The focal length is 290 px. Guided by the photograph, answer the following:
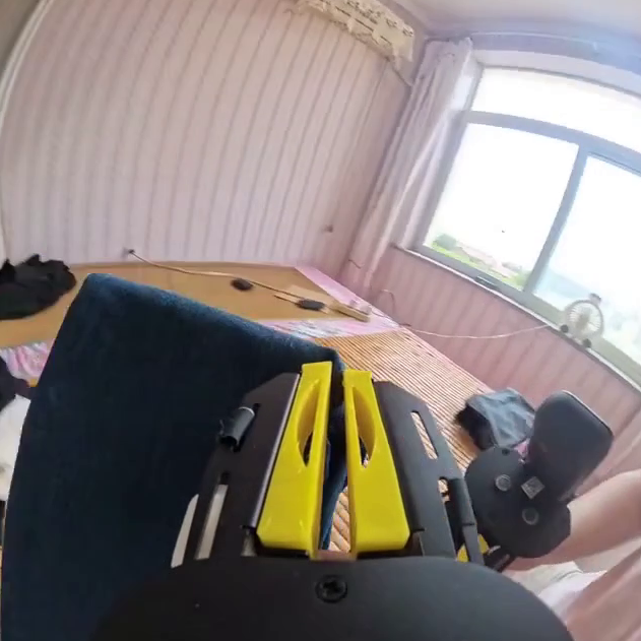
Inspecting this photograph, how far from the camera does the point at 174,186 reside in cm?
167.6

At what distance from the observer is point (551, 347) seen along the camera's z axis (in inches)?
58.51

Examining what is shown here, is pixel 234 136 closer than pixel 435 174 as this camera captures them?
Yes

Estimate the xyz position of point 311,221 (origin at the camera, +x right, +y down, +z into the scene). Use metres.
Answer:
(-0.086, -0.850, 2.414)

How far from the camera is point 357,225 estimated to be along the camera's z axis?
2.682 metres

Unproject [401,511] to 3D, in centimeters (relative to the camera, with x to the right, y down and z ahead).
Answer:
(2.0, 4.7, 5.8)

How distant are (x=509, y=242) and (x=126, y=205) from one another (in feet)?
8.870

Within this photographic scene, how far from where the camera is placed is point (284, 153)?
198.4 cm

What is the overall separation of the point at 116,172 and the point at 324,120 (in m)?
1.520

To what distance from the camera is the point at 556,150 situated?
5.029 feet

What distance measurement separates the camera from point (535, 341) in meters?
1.569

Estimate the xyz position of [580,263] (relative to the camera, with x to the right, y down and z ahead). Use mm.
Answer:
(1789, -479, 1476)

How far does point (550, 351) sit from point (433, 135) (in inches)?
76.60

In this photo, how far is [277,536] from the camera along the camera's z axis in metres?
0.054

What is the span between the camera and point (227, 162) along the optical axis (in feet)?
5.891

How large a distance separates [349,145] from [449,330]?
1742 mm

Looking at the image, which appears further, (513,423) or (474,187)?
(474,187)

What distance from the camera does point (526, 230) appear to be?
178.4 cm

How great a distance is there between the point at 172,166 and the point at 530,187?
253.7 cm

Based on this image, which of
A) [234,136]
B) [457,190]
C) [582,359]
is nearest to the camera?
[582,359]

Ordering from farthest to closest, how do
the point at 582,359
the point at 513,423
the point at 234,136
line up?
the point at 234,136 → the point at 582,359 → the point at 513,423

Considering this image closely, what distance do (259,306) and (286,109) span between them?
1.505m

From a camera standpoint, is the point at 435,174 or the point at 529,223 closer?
the point at 529,223
